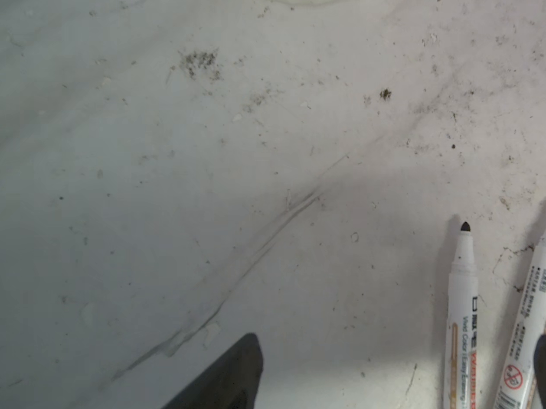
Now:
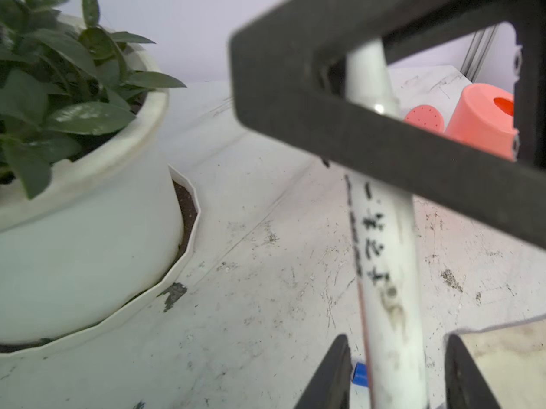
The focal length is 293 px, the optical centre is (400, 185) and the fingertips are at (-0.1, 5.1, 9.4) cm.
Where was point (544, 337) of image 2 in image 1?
out of view
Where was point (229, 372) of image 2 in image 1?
[478, 93]
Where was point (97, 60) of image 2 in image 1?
out of view
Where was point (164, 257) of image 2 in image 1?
out of view
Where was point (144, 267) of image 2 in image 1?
out of view
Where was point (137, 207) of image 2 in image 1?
out of view
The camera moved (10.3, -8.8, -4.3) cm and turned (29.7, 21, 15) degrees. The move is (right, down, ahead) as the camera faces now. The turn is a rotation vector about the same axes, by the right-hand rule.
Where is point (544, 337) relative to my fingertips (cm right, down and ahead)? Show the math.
Match in image 1: out of view, so can't triangulate
Depth ≈ 28.6 cm
Right of the camera ≈ 14.1 cm
Down from the camera ≈ 13.9 cm
From the fingertips = (right, down, depth) - fingertips = (14.1, 13.9, 28.6) - (-0.1, 5.1, 9.4) = (14.2, 8.8, 19.2) cm
Between the fingers? no
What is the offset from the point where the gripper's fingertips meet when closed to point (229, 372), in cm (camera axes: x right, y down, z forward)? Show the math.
Match in image 1: (478, 93)
Lens distortion: small
Corrected for the turn = (478, 93) rotated by (-29.7, -21, -15) degrees = (362, 247)
Parallax in x = 362 - 229 = 133 px
Pixels from centre = 362 - 400 = -38 px
Depth = (focal length × move right - pixels from centre × move ahead) / parallax = (293 × 10.3 - (-38) × (-4.3)) / 133 = (3017.9 - 163.4) / 133 = 2854.5 / 133 = 21.5 cm
Right of the camera ≈ -12.6 cm
Down from the camera ≈ 12.9 cm
From the fingertips = (right, down, depth) - fingertips = (-12.6, 12.9, 21.5) - (-0.1, 5.1, 9.4) = (-12.5, 7.8, 12.1) cm
Between the fingers? no
